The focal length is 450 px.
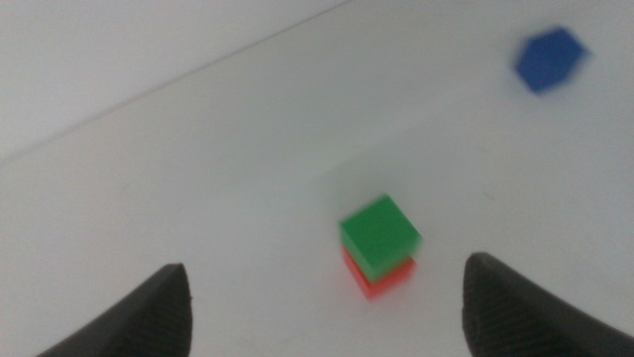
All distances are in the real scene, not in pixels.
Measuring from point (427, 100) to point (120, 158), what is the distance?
0.392 metres

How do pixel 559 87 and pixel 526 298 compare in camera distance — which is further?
pixel 559 87

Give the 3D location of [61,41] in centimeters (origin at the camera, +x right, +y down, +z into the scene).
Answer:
(-27.4, -14.8, 48.6)

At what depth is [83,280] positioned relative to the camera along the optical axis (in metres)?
0.482

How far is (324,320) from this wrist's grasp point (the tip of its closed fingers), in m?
0.345

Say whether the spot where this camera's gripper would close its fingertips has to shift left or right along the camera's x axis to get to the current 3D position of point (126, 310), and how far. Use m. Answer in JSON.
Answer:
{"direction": "left", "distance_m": 0.043}

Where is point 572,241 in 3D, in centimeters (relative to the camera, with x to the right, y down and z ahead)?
(26.3, 6.5, 46.5)

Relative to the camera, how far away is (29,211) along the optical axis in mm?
529

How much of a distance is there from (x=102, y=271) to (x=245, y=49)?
0.343 metres

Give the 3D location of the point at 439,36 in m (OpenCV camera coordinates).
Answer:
(0.170, -0.198, 0.625)

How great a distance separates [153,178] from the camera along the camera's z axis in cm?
53.9

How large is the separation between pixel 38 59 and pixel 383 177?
1.324 ft

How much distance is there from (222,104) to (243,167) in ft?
0.334

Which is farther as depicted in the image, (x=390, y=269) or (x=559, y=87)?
(x=559, y=87)

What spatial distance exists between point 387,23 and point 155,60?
32.3cm

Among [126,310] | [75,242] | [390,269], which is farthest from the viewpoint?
[75,242]

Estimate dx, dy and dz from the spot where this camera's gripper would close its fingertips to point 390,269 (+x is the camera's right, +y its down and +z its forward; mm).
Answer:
(61, 48, 272)

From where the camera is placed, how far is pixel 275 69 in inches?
24.04

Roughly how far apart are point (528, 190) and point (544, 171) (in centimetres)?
3.3

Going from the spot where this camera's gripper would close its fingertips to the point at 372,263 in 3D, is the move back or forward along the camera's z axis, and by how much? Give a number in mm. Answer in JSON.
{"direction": "forward", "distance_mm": 243}

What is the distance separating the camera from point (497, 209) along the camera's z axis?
49.0 centimetres

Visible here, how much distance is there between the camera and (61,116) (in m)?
0.558

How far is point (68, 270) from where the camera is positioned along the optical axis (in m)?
0.490

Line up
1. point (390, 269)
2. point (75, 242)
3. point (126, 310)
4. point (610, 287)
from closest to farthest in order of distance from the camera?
point (126, 310) < point (390, 269) < point (610, 287) < point (75, 242)

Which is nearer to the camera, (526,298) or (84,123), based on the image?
(526,298)

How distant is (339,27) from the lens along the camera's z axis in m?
0.643

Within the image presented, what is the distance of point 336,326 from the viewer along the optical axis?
1.454 ft
